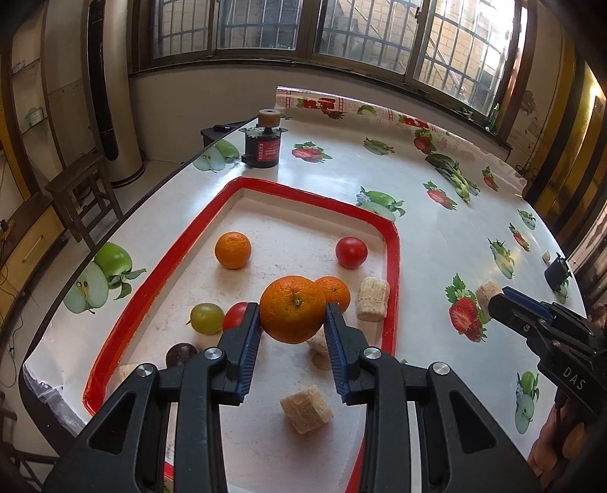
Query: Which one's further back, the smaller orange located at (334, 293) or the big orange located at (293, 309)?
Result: The smaller orange
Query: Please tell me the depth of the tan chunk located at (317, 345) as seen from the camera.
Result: 16.5 centimetres
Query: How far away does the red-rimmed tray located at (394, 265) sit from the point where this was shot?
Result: 22.2 centimetres
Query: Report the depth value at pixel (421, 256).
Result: 27.0 centimetres
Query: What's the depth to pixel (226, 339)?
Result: 9.2 centimetres
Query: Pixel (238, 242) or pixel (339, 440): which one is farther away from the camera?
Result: Pixel (238, 242)
